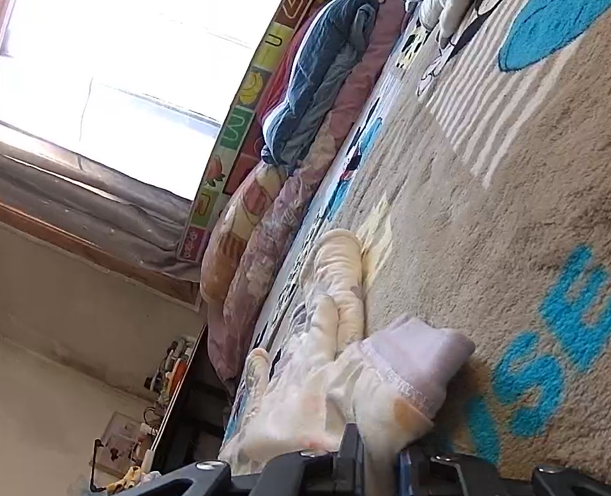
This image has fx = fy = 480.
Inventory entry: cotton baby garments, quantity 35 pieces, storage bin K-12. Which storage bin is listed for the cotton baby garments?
The cotton baby garments are listed in storage bin K-12.
By what amount is pixel 429,129 deeper than pixel 437,434? (Unit: meters)
0.232 m
camera distance: the lilac cuff at 424,358 less than pixel 154,71? True or false?
true
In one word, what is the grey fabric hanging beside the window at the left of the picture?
Curtain
From this vantage point, how far off is pixel 364,87? (Unit: meters)
1.216 m
Distance between pixel 114,346 and the lilac cuff at 424,358 please
(Unit: meters)
2.515 m
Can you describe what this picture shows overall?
This is a tilted view of a room with a soft patterned surface and a pale piece of clothing lying near a black gripper. Folded bedding is piled along the edge by a bright window, and there is a cluttered shelf area at the lower left.
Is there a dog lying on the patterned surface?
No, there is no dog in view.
